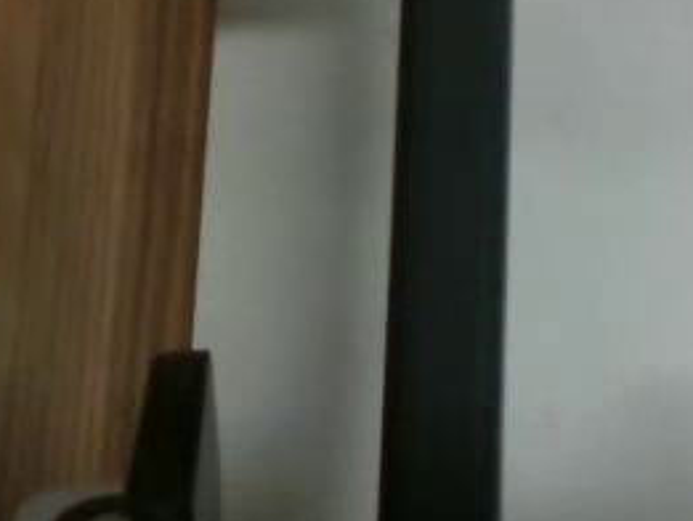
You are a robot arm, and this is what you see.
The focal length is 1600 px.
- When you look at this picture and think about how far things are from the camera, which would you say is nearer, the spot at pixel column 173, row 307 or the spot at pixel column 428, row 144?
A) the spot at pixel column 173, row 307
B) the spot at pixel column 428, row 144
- B) the spot at pixel column 428, row 144
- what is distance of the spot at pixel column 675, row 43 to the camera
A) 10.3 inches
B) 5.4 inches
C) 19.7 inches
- A) 10.3 inches
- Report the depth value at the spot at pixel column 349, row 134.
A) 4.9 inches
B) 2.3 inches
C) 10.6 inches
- C) 10.6 inches
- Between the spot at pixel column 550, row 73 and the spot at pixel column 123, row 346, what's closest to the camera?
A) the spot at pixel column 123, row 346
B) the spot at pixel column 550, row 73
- A) the spot at pixel column 123, row 346
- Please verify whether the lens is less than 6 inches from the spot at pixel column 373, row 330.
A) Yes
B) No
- B) No
